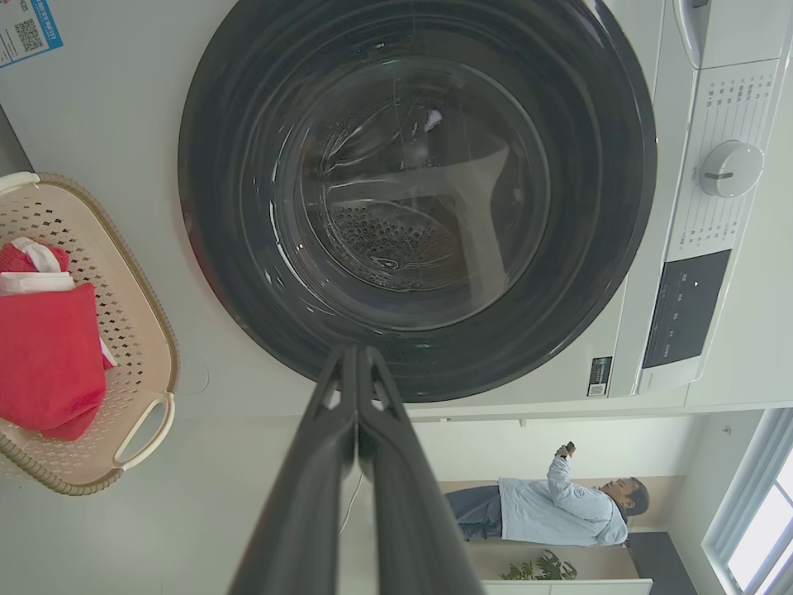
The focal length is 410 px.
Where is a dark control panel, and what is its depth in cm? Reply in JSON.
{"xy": [685, 307], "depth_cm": 37.9}
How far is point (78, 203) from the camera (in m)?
0.33
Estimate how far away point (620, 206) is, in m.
0.32
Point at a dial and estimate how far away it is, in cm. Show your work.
Location: (731, 168)
Endpoints: (720, 197), (740, 142)
Size in pixels = √((740 - 720)² + (197 - 142)²) = 59 px
Actual size ≈ 4.2 cm
Distance from the camera = focal length × actual size / size in pixels = 410 × 4.2 / 59 = 29.2 cm
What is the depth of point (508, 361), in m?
0.40
